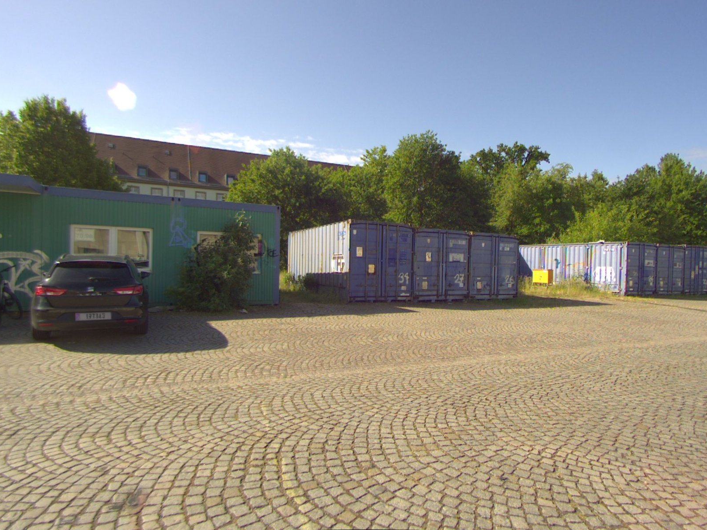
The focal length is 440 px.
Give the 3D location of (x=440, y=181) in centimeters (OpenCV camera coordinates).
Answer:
(813, -751, 4041)

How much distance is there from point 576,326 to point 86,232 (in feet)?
41.6

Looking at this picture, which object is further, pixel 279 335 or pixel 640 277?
pixel 640 277

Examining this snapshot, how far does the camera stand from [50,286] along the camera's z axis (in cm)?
719

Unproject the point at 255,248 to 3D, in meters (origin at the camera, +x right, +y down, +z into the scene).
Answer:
(-2.99, -0.47, 13.48)

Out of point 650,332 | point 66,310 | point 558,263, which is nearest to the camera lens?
point 66,310

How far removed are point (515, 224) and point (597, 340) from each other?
4062 cm

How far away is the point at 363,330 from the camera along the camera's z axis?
929 centimetres

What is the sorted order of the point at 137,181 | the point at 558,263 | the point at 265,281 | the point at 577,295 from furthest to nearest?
the point at 137,181 → the point at 558,263 → the point at 577,295 → the point at 265,281

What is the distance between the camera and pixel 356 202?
127 ft

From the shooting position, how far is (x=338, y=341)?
7.93 metres

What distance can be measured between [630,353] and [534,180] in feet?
143

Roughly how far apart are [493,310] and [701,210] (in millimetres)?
56718

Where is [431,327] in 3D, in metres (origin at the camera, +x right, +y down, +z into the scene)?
(1.73, 1.34, 9.53)

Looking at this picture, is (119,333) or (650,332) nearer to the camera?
(119,333)

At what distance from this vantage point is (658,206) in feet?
166

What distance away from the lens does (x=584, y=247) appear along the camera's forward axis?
73.6 ft

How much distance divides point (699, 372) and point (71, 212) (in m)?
13.4

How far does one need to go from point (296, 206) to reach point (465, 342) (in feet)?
83.8

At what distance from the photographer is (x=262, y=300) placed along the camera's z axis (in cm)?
1356

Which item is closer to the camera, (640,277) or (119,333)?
(119,333)

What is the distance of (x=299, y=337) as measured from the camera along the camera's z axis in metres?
8.12

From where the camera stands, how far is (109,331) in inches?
330
